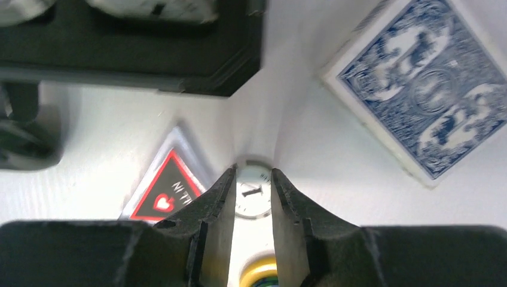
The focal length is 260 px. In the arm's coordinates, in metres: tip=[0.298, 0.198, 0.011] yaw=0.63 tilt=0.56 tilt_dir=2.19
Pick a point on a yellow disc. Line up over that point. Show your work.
Yellow disc: pixel (261, 269)
Where the gripper would land: (253, 170)
Offset right in the picture: about 0.005 m
Offset up in the picture: about -0.071 m
Picture right, in the arm's axes = (cos(yaw), sin(yaw)) = (cos(0.63), sin(0.63)) = (0.808, 0.589)
Picture up, in the arm's axes = (-sin(yaw), cos(yaw)) = (-0.589, 0.808)
Move = offset right * picture right + offset up * picture up = 0.005 * (0.808, 0.589) + (-0.071) * (-0.589, 0.808) = (0.046, -0.054) m
Target = tip + move = (0.298, 0.198) + (0.046, -0.054) = (0.344, 0.144) m
Distance to move = sqrt(0.046^2 + (-0.054)^2) = 0.071 m
Lined up to begin with (within 0.02 m)? 0.071 >= 0.02, so no
